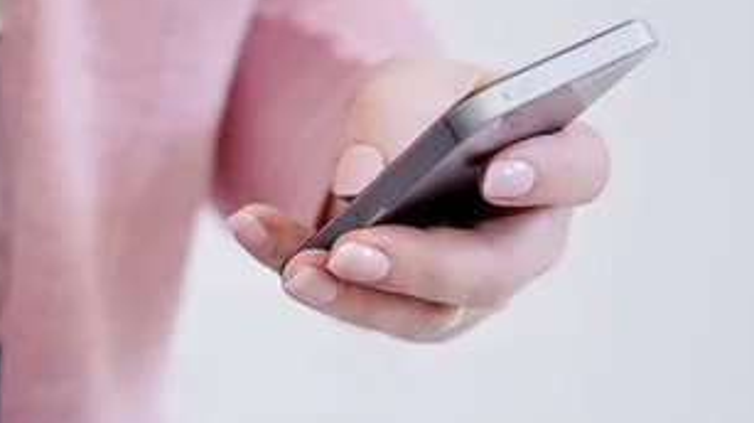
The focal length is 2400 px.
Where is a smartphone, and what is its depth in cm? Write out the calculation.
Location: (487, 134)
Edges: (298, 252), (647, 25)
Size in the image = sqrt((647 - 298)^2 + (252 - 25)^2) = 416 px
Real size ≈ 9.6 cm
Depth = focal length * real size / size in the image = 2400 * 9.6 / 416 = 55.4 cm
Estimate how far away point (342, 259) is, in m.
0.572
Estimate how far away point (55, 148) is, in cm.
69.8
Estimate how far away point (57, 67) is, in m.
0.694
